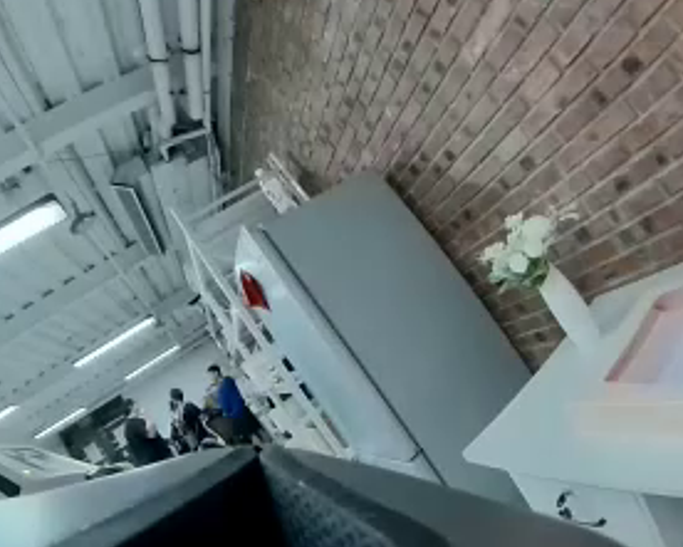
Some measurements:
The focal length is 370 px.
[INFO] which farther the surface at (503, 466) or the surface at (85, 444): The surface at (85, 444)
[INFO] the surface at (530, 238) observed depth: 0.75 m
[INFO] estimated depth of the surface at (313, 30): 1.27 m
[INFO] the surface at (567, 399) camera depth: 0.68 m
[INFO] the surface at (127, 97) camera distance: 1.75 m
[INFO] measured distance the surface at (503, 466) to the surface at (567, 399): 0.18 m
[INFO] estimated 3D distance, the surface at (85, 444) to the surface at (421, 283): 4.39 m
